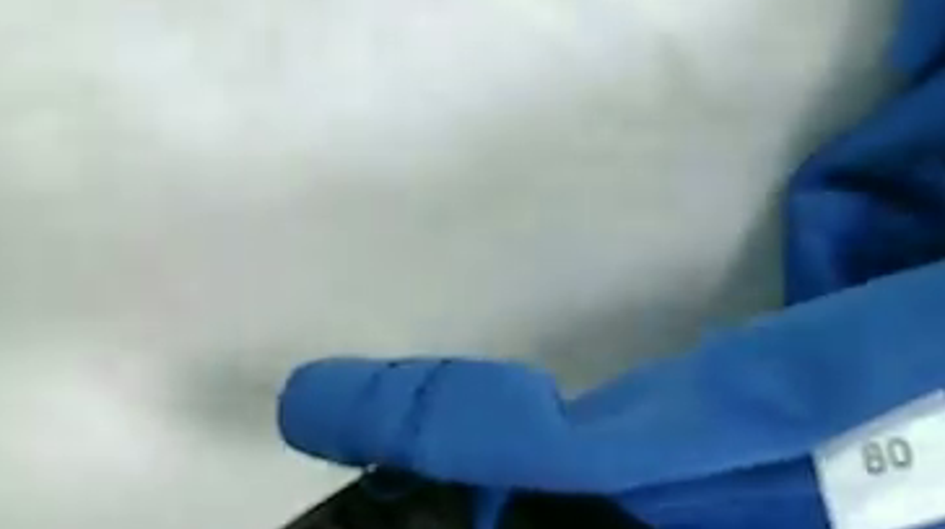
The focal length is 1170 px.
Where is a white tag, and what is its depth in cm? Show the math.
Location: (902, 473)
Edge pixels: (878, 421), (913, 526)
Span in the image = sqrt((913 - 878)^2 + (526 - 421)^2) = 111 px
Physical span: about 1.2 cm
Depth = focal length * physical span / span in the image = 1170 * 1.2 / 111 = 12.6 cm
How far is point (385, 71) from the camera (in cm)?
12.8
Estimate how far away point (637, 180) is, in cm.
14.3
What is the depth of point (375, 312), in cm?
14.7
